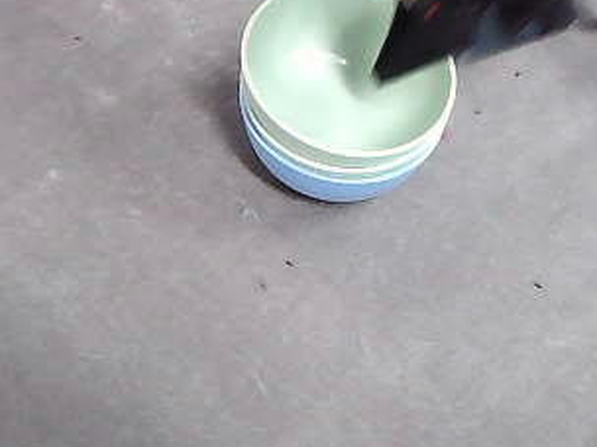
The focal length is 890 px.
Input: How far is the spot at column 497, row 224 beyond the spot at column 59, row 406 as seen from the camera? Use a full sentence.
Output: The distance from the camera to the spot at column 497, row 224 exceeds that to the spot at column 59, row 406 by 4.6 inches.
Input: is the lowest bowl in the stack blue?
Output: Yes, the lowest bowl is blue.
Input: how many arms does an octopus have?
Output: An octopus has eight arms.
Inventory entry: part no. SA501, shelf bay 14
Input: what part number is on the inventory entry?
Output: The part number is SA501.
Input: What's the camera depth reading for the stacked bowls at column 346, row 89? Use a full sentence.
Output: The stacked bowls at column 346, row 89 lie at roughly 24.4 inches from the camera.
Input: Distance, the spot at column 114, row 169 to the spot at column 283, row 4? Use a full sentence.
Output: Taking depth into account, the spot at column 114, row 169 and the spot at column 283, row 4 are 6.1 inches apart.
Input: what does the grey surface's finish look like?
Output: mottled, with a few dark specks
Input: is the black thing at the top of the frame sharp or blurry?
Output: blurry
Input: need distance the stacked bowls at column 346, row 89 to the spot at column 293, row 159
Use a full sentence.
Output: Taking depth into account, the stacked bowls at column 346, row 89 and the spot at column 293, row 159 are 3.5 inches apart.
